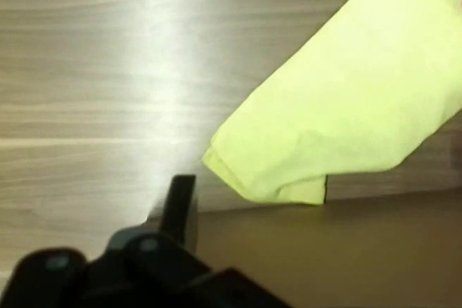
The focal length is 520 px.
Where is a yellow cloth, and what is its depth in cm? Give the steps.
Pixel: (379, 79)
Edge pixels: (332, 17), (435, 130)
Size in pixels = sqrt((435 - 332)**2 + (130 - 17)**2) = 153 px
True size ~ 15.8 cm
Depth = focal length * true size / size in pixels = 520 * 15.8 / 153 = 53.7 cm
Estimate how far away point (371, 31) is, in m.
0.527
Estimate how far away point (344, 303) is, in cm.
35.4
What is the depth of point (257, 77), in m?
0.556
